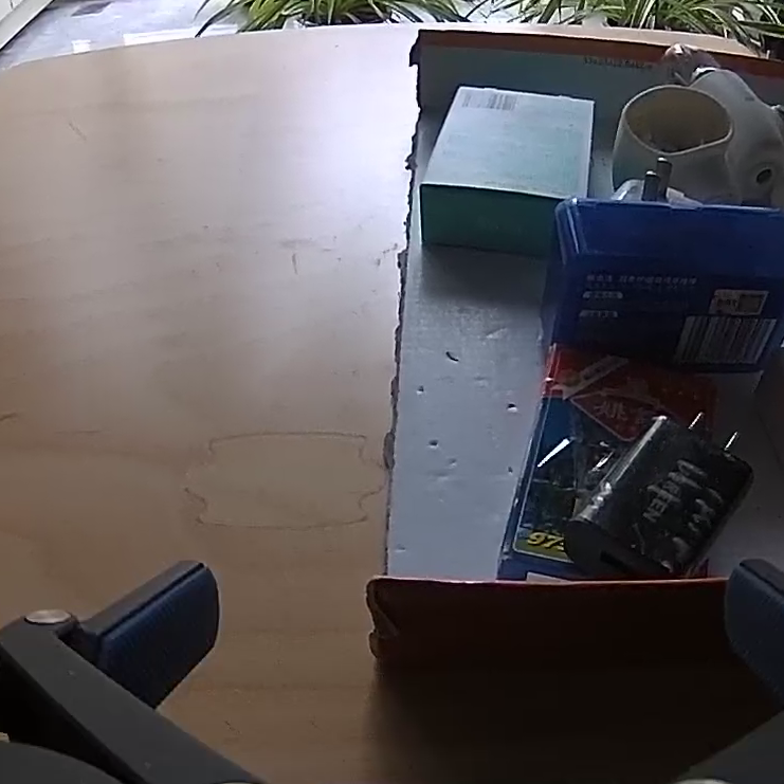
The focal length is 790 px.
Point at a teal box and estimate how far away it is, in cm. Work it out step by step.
Location: (510, 169)
Endpoints: (429, 164), (589, 181)
Size in the image = √((589 - 429)² + (181 - 164)²) = 161 px
Physical size ≈ 6.6 cm
Distance from the camera = focal length × physical size / size in the image = 790 × 6.6 / 161 = 32.4 cm
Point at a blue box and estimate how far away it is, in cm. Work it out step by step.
Location: (679, 291)
Endpoints: (672, 366), (683, 205)
Size in the image = √((683 - 672)² + (366 - 205)²) = 161 px
Physical size ≈ 5.4 cm
Distance from the camera = focal length × physical size / size in the image = 790 × 5.4 / 161 = 26.5 cm
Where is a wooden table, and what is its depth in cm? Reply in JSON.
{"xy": [108, 302], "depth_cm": 30.0}
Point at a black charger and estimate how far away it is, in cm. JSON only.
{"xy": [663, 497], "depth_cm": 19.0}
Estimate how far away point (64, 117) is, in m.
0.421
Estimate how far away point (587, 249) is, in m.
0.235
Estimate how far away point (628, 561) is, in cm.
18.2
